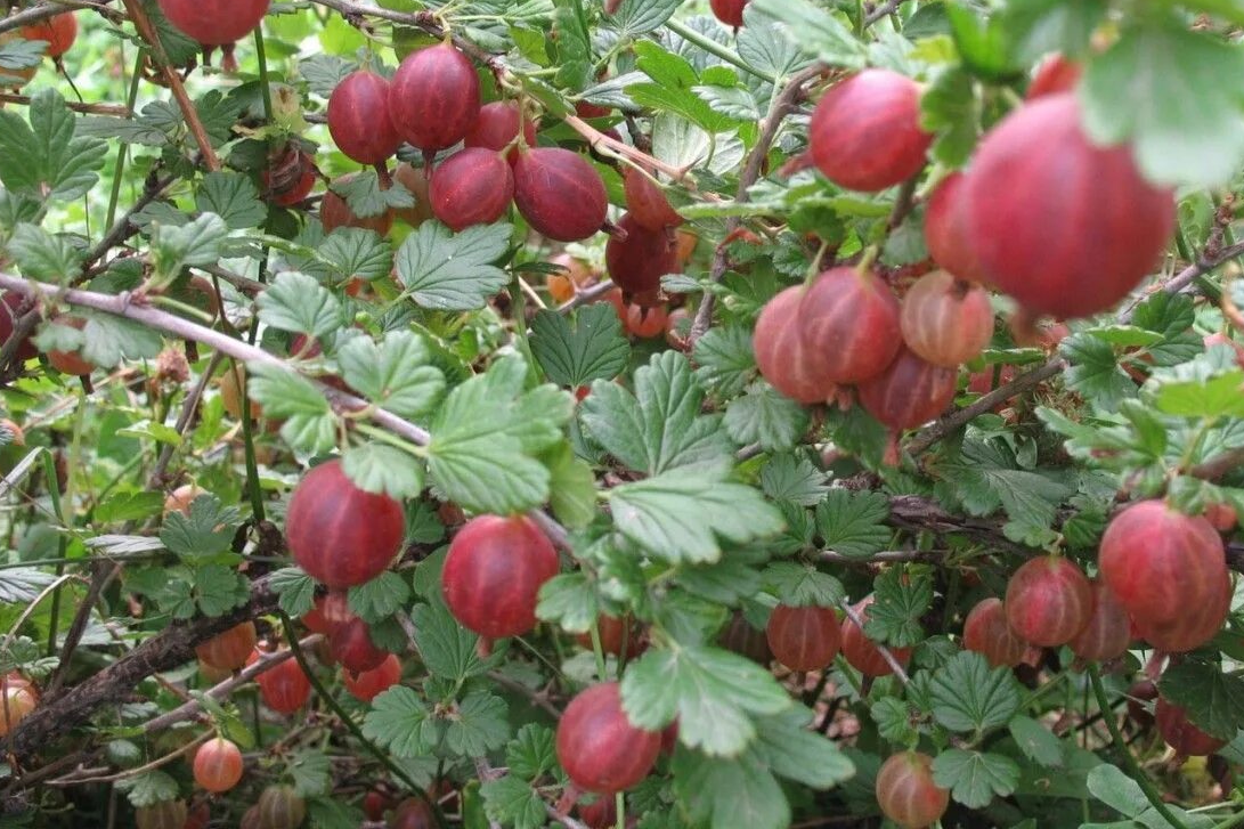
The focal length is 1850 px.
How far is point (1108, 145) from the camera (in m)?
0.19
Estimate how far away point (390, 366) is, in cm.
27.4
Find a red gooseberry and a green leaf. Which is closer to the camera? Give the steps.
Red gooseberry: at (1060, 213), depth ≈ 19.6 cm
Green leaf: at (691, 513), depth ≈ 26.8 cm
Depths: 19.6 < 26.8
Closer: red gooseberry
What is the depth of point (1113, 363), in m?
0.32
